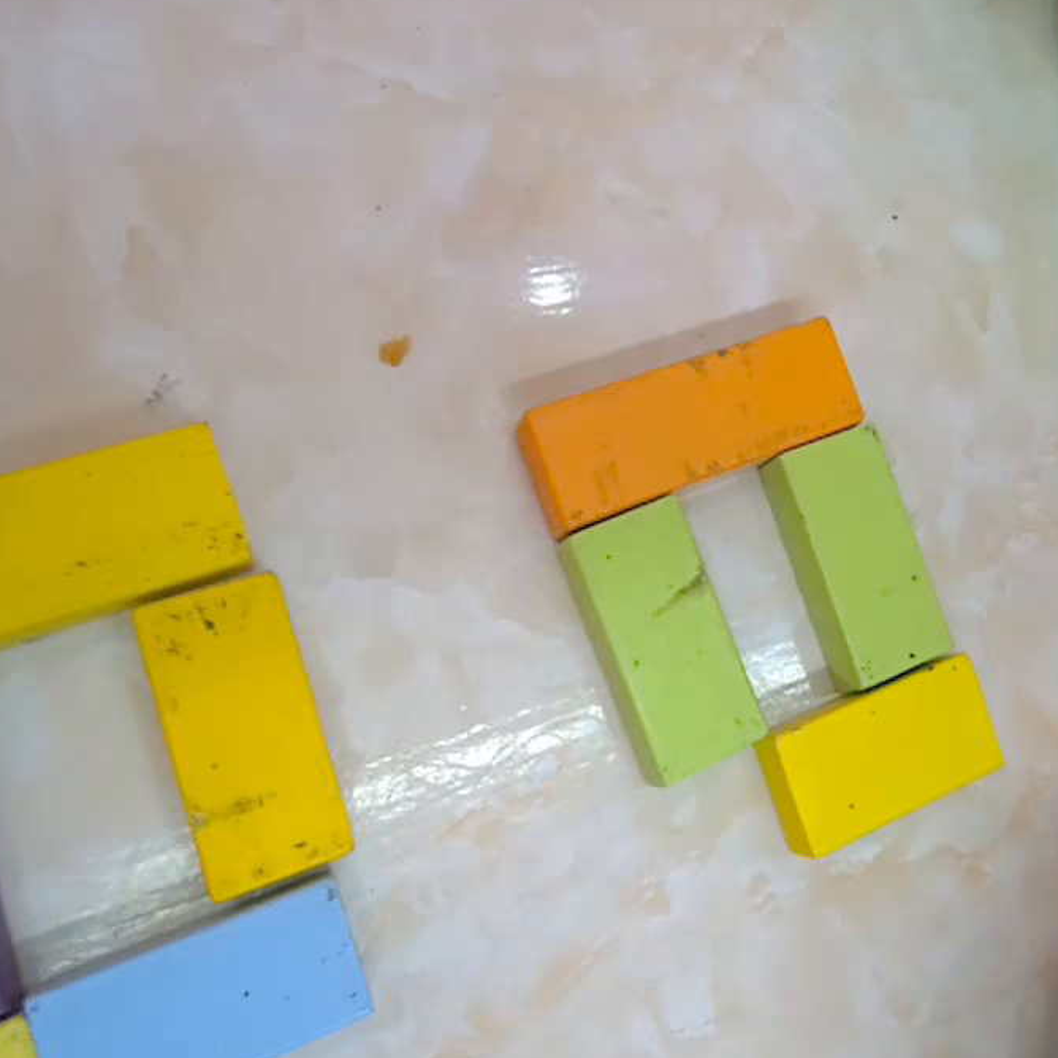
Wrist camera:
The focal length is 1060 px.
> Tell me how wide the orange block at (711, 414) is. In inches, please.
about 1.1 inches
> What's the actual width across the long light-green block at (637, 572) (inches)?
about 1.2 inches
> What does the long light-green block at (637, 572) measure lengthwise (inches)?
about 2.3 inches
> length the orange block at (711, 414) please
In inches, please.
about 3.4 inches
